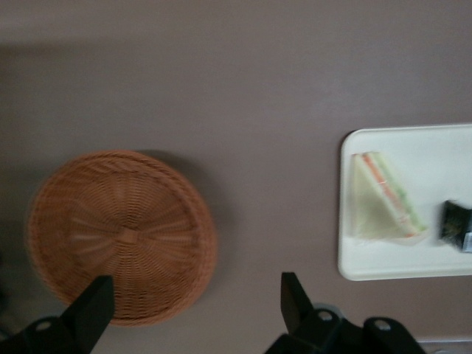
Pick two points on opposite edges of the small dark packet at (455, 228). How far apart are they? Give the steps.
Actual size ≈ 7.1 cm
Edges: (455, 203), (455, 246)
Size in pixels = 246 − 203 = 43 px
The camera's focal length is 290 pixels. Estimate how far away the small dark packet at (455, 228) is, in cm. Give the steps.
Distance = focal length × actual size ÷ size in pixels = 290 × 7.1 ÷ 43 = 47.9 cm
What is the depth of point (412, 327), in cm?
53.5
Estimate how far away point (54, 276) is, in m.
0.47
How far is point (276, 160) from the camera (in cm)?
47.4
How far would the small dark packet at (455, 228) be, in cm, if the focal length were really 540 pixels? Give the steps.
Distance = focal length × actual size ÷ size in pixels = 540 × 7.1 ÷ 43 = 89.2 cm
